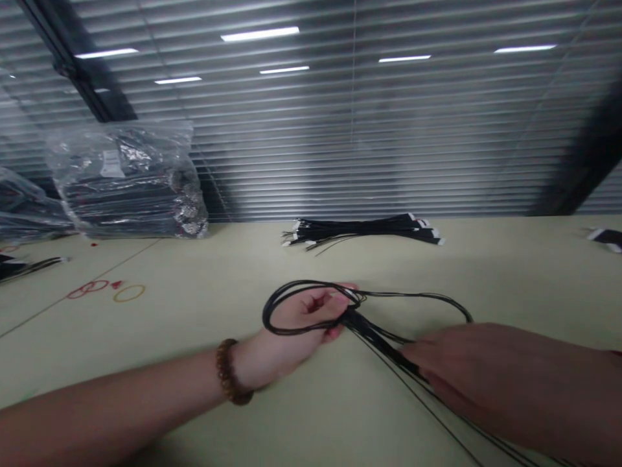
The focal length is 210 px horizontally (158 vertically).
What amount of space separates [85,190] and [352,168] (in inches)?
24.61

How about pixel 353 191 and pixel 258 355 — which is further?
pixel 353 191

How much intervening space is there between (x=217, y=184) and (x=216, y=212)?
4.49 inches

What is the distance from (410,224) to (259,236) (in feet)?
1.210

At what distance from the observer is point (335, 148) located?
47.9cm

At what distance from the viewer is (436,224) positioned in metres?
0.506

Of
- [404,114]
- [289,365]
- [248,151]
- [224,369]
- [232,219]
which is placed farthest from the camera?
[232,219]

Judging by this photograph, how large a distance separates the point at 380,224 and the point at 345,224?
8.4cm

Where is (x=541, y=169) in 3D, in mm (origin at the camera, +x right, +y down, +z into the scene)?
(537, -199, 485)

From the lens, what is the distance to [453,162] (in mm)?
484

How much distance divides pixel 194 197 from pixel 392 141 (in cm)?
48.3

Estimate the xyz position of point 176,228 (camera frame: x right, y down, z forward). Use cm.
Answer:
(-31.5, -1.6, 48.1)

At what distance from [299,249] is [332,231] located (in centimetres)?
10.7

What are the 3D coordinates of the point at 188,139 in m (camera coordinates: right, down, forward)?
(-0.261, -0.265, 0.439)

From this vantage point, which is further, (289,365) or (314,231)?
(314,231)

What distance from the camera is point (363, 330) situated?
206mm

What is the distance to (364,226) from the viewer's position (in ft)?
1.650

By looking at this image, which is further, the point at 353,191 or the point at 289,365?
the point at 353,191

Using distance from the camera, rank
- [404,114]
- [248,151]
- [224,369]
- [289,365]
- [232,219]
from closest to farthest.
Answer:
1. [224,369]
2. [289,365]
3. [404,114]
4. [248,151]
5. [232,219]

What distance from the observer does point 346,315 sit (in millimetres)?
214

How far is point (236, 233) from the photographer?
0.520m

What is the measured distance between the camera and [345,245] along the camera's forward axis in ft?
1.411

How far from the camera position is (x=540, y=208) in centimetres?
52.9
